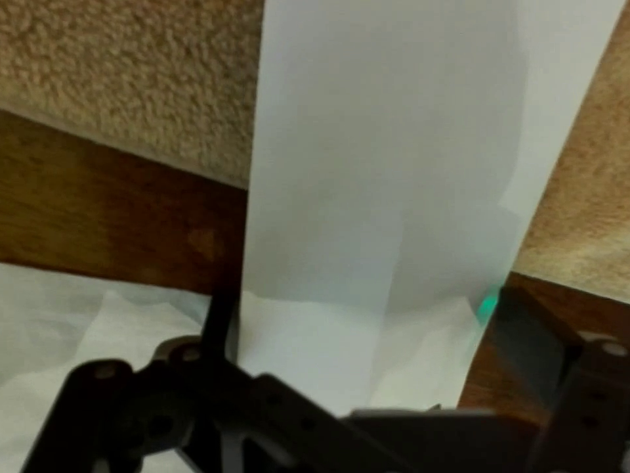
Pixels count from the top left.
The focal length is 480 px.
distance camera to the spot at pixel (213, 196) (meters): 0.14
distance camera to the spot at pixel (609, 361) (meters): 0.12
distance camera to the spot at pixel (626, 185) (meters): 0.18
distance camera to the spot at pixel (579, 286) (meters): 0.20
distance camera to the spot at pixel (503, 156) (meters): 0.13
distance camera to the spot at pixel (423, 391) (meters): 0.17
